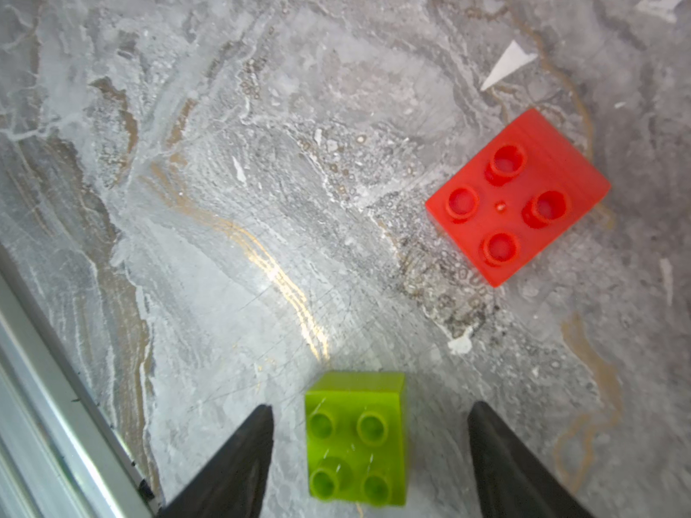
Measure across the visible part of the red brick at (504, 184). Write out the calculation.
Physical size ≈ 3.2 cm
Endpoints: (476, 154), (555, 239)
Apparent size = sqrt((555 - 476)^2 + (239 - 154)^2) = 116 px
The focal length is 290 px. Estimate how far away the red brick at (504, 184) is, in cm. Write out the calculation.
Depth = focal length * physical size / apparent size = 290 * 3.2 / 116 = 8.0 cm
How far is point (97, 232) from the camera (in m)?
0.143
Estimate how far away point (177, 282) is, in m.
0.132
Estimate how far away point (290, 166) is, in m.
0.122
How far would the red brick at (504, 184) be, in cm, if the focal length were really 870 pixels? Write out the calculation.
Depth = focal length * physical size / apparent size = 870 * 3.2 / 116 = 24.0 cm
